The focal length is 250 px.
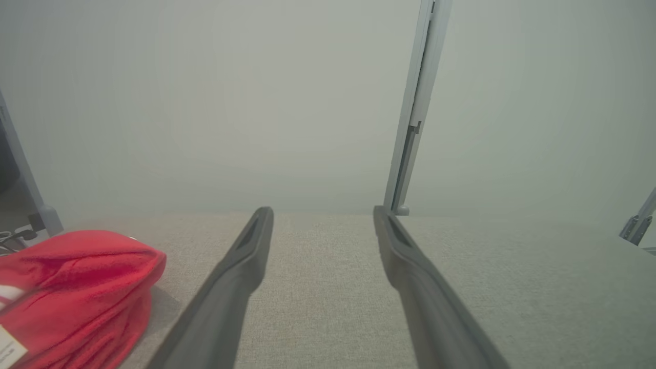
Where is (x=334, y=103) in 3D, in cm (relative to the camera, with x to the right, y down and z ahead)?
(1.8, -18.4, 62.8)

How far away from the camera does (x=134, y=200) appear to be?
65.2 centimetres

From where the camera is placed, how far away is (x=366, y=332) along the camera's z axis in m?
0.229

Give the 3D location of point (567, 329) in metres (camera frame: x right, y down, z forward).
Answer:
(0.243, 0.155, 0.243)

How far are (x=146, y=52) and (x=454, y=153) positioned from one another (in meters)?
0.803

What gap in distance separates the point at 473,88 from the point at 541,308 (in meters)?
0.563

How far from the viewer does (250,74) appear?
1.895ft

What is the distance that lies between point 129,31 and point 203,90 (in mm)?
180

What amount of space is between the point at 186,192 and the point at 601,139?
1228 mm

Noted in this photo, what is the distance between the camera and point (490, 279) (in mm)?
307

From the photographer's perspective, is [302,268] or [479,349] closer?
[479,349]

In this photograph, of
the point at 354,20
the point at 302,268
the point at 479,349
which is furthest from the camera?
the point at 354,20

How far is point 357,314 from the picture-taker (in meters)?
0.246

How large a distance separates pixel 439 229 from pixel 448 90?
409 millimetres

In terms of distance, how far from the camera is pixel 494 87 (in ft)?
2.167

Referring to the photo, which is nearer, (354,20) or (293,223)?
(293,223)

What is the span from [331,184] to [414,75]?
13.89 inches

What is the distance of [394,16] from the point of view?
56.9 centimetres

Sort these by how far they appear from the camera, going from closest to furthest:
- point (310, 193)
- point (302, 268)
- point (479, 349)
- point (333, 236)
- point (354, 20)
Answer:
point (479, 349), point (302, 268), point (333, 236), point (354, 20), point (310, 193)

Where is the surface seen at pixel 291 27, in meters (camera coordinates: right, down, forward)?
(-0.080, -0.331, 0.552)

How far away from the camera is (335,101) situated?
2.056ft

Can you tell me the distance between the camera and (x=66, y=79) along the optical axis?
1.708 ft

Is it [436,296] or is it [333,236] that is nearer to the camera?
[436,296]
